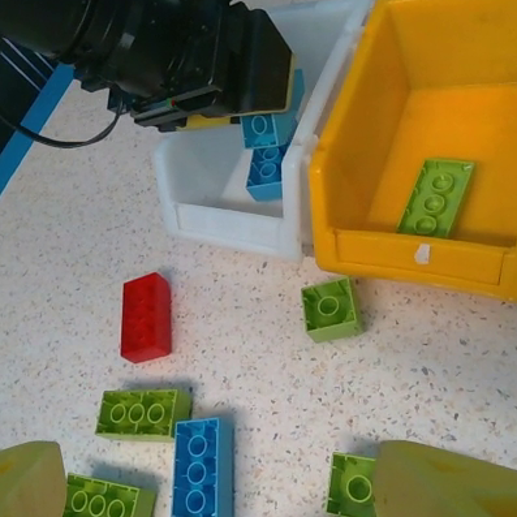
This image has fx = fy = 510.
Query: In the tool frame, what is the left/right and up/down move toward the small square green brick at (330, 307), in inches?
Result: It's 2.9 in right and 3.4 in down in the gripper's frame.
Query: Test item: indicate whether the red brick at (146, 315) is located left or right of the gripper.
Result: My answer: left.
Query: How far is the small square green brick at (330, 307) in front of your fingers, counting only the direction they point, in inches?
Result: Looks like 8.3 in.
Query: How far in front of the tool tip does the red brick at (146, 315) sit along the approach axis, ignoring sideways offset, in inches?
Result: Roughly 10.4 in ahead of the tips.
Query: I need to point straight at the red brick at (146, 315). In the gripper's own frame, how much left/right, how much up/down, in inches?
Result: The alignment correction needed for the red brick at (146, 315) in the gripper's frame is 2.0 in left and 4.9 in down.
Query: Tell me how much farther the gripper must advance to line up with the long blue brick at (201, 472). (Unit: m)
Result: 0.160 m forward.
